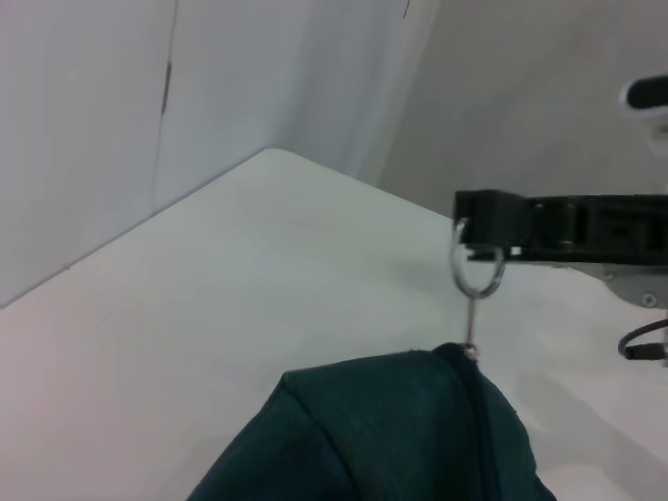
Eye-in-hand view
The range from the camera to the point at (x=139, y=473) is 37.9 centimeters.
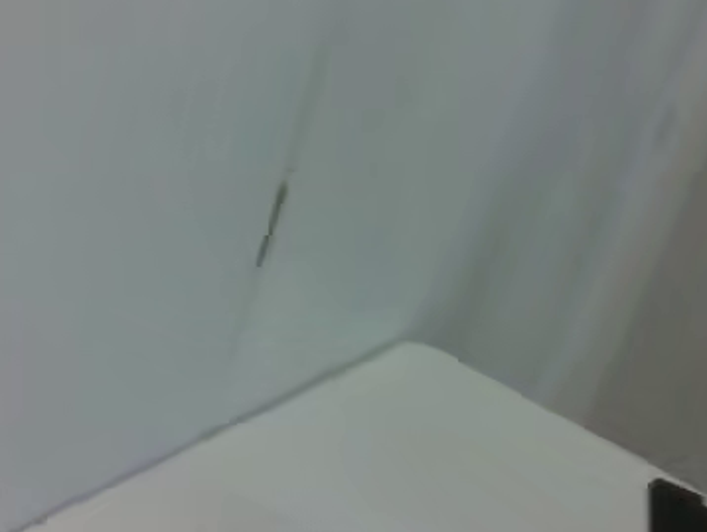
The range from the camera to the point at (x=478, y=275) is 92.5 centimeters.
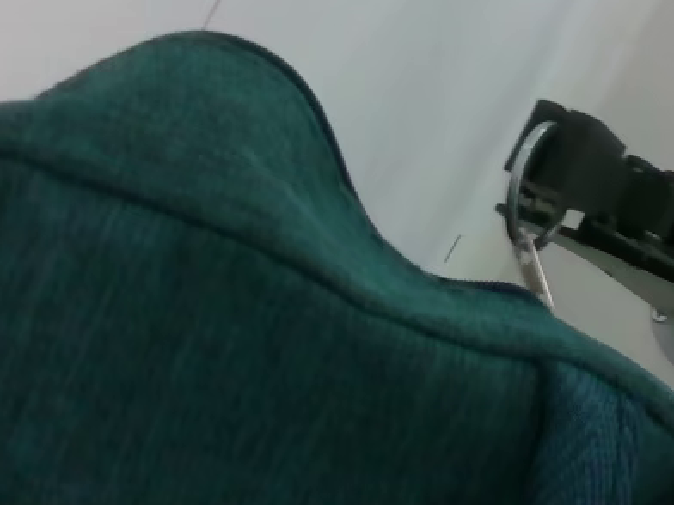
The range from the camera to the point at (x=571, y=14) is 119.5 centimeters.
